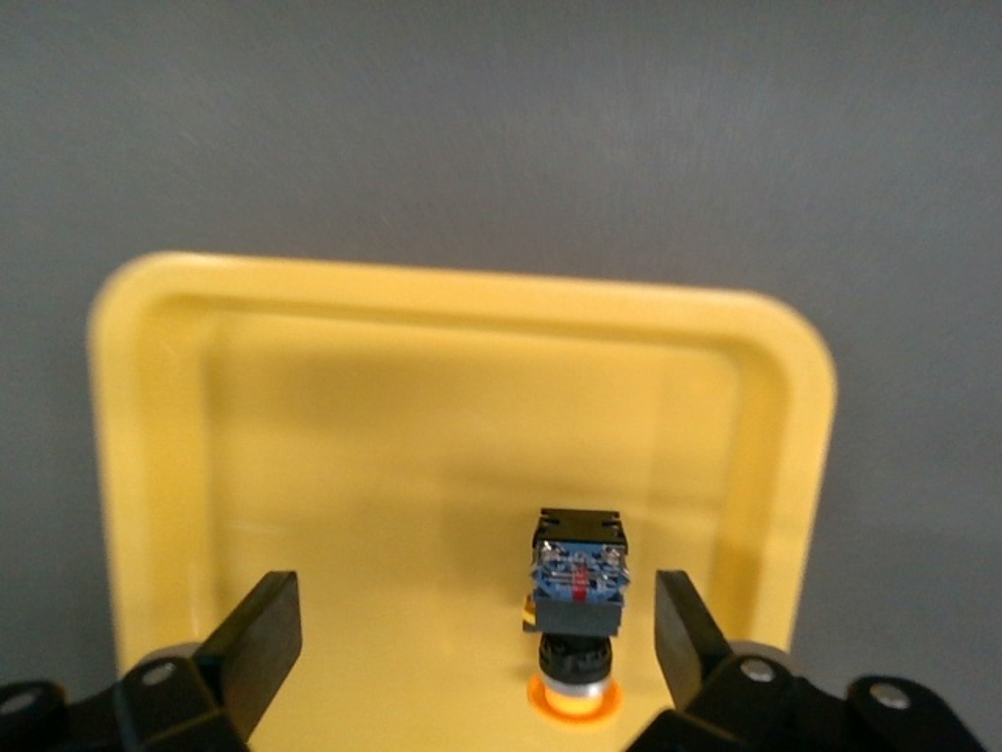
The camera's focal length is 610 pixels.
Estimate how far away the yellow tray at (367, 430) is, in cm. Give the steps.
Physical size ≈ 26.4 cm
Opposite edges: (104, 494), (809, 538)
Apparent size = √((809 - 104)² + (538 - 494)²) = 706 px
Depth = focal length × physical size / apparent size = 610 × 26.4 / 706 = 22.8 cm
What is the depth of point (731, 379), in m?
0.226
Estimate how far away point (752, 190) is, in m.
0.214
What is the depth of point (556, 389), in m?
0.235
